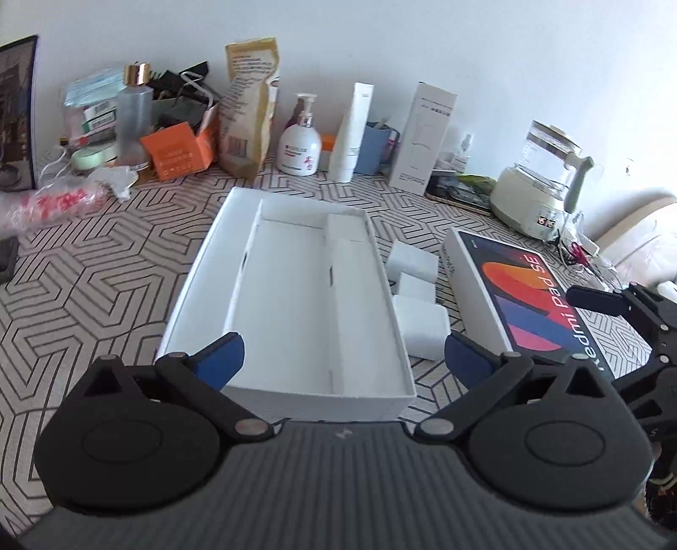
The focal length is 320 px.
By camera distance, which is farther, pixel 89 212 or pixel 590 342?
pixel 89 212

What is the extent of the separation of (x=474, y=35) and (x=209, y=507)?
77.6 centimetres

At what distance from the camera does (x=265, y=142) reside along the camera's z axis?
1.463 feet

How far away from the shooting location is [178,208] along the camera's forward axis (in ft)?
1.213

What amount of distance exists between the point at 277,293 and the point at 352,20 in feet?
1.787

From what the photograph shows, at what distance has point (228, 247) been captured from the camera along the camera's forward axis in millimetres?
285

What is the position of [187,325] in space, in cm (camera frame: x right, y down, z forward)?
(-11.2, 4.6, 20.4)

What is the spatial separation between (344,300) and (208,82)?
21.17 inches

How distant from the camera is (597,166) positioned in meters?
0.738

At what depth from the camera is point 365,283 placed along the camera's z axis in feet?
0.946

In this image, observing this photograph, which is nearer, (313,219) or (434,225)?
(313,219)

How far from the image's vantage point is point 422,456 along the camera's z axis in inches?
1.93

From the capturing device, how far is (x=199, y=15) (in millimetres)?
427

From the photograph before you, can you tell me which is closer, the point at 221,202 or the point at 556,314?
the point at 556,314

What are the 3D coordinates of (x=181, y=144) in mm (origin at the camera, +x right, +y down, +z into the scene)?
(-230, -167, 388)

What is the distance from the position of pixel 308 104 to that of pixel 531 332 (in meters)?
0.475

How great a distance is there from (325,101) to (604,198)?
99.5 centimetres

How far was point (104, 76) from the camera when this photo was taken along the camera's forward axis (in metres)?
0.327

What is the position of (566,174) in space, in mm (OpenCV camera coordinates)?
(450, -174, 501)

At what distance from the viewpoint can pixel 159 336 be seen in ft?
0.714

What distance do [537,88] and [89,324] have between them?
93.7cm

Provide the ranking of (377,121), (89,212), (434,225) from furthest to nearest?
(377,121)
(434,225)
(89,212)

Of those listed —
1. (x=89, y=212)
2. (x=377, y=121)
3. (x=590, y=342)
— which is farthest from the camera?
(x=377, y=121)
